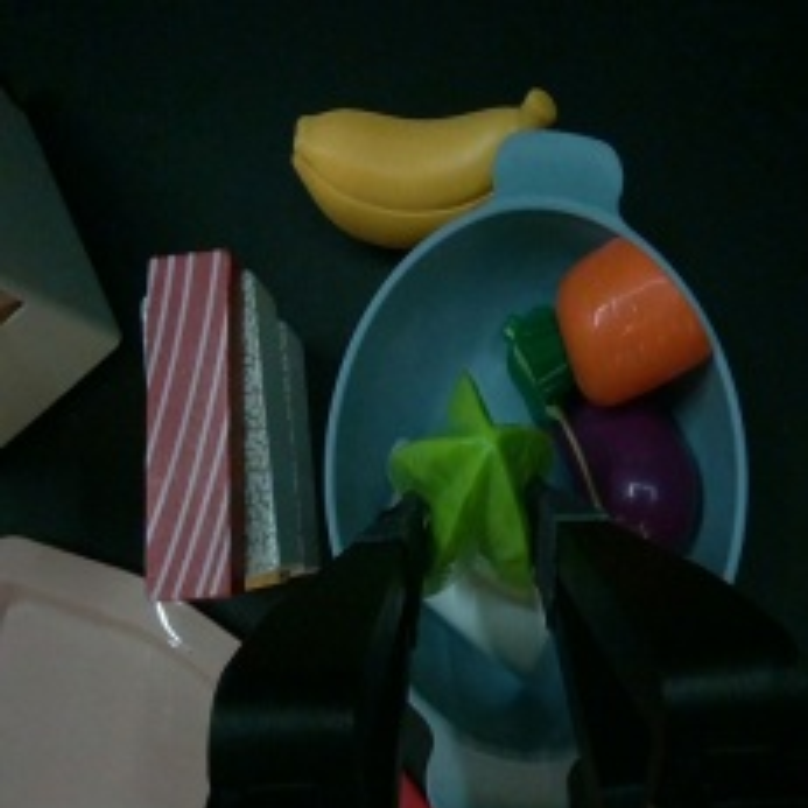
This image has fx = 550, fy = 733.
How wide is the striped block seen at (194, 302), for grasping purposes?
2.8 centimetres.
